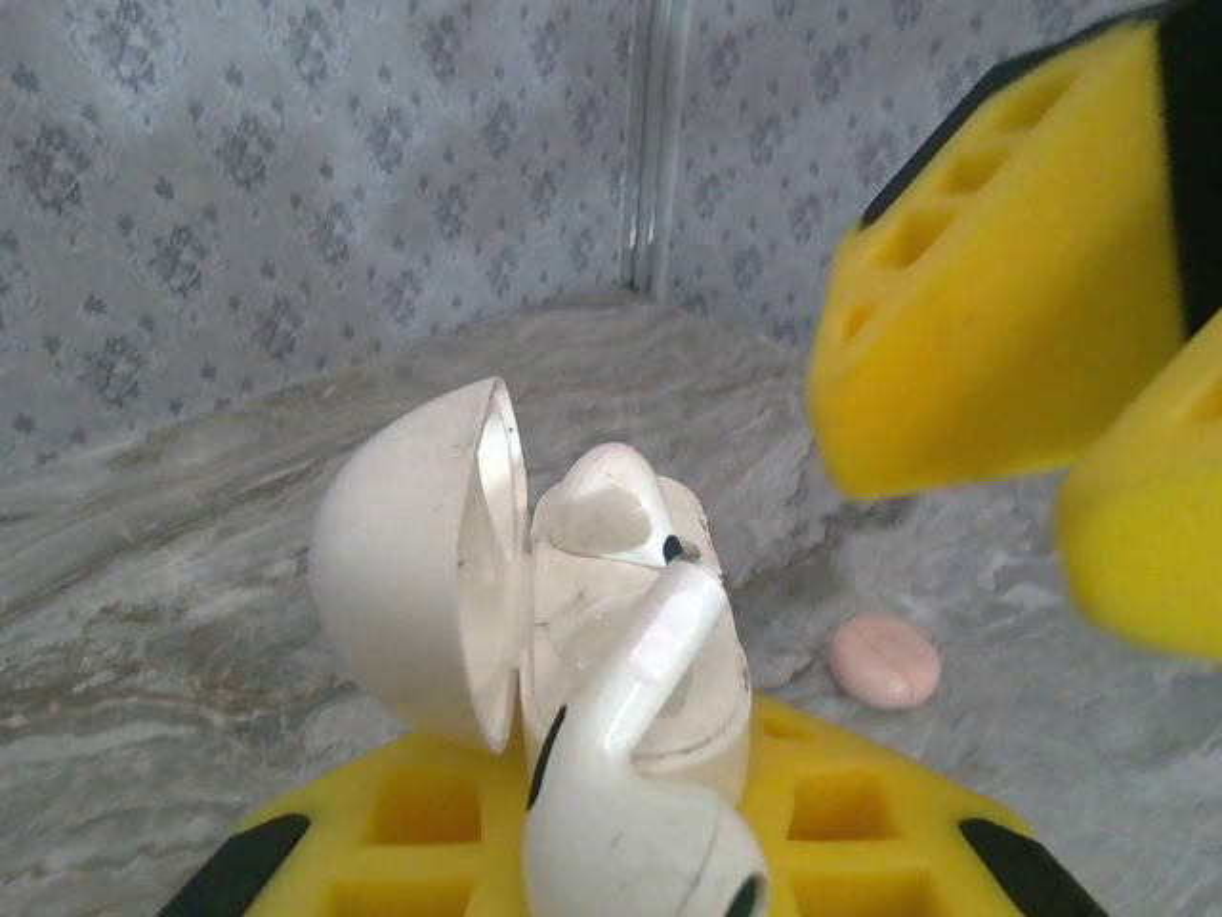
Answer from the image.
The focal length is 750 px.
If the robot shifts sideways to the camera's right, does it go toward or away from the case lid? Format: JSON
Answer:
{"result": "away from"}
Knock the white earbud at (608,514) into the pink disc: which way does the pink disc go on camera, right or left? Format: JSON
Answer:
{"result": "right"}
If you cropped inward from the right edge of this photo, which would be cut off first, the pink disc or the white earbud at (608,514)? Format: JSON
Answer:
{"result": "the pink disc"}
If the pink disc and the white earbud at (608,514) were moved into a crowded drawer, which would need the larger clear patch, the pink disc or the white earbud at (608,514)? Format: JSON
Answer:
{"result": "the pink disc"}
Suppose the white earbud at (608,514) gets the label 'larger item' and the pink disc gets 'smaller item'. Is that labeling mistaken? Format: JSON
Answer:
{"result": "yes"}
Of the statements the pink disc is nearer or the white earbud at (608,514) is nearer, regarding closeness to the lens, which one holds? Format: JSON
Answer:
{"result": "the white earbud is nearer"}
